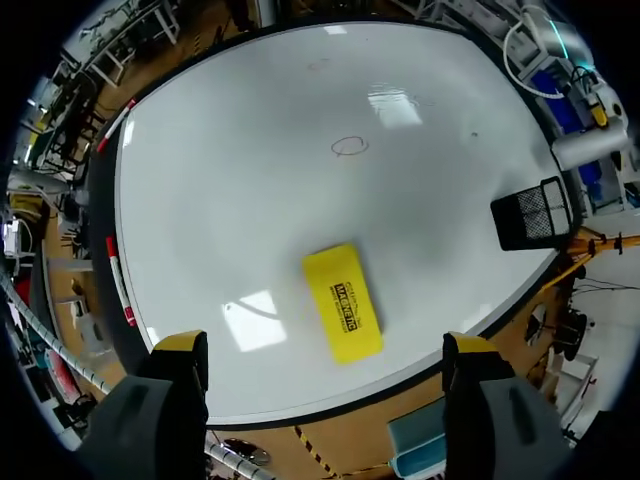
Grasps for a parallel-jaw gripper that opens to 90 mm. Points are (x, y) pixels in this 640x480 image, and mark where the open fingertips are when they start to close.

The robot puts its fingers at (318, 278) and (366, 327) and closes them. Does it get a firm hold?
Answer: No

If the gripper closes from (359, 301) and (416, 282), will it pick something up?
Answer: No

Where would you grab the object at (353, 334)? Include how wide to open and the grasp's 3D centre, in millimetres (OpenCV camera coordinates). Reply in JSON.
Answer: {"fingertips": [[309, 314], [376, 292]], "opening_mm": 70, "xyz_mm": [17, 57, 200]}

